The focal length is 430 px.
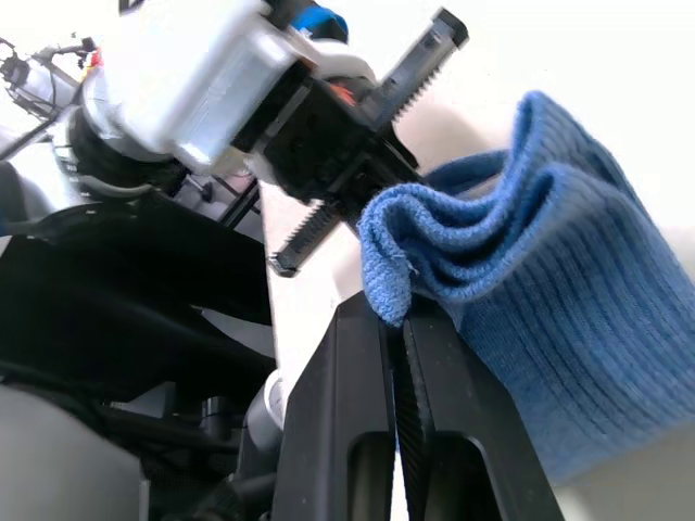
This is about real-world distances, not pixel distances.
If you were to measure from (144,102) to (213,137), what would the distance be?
0.019m

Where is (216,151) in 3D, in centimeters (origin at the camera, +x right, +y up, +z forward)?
(-3.4, 2.8, 10.9)

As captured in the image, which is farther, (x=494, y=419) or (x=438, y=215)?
(x=438, y=215)

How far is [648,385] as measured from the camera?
8.5 cm

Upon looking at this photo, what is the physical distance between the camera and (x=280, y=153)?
5.44 inches

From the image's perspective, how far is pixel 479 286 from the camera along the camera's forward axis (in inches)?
3.16

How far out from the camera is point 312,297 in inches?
9.31

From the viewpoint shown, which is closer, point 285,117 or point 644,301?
point 644,301

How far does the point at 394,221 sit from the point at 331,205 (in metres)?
0.079

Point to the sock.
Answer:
(510, 271)

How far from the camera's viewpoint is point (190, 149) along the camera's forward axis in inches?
4.24

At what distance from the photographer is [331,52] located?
0.457 ft

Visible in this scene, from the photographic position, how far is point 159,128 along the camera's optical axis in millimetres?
104

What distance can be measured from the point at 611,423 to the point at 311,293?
6.58 inches

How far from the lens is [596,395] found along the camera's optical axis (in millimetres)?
90

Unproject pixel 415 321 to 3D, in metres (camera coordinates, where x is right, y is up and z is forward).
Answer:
(0.012, -0.011, 0.073)

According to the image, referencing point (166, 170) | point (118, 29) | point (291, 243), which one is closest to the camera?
point (118, 29)

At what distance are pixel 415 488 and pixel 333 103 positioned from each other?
108 millimetres
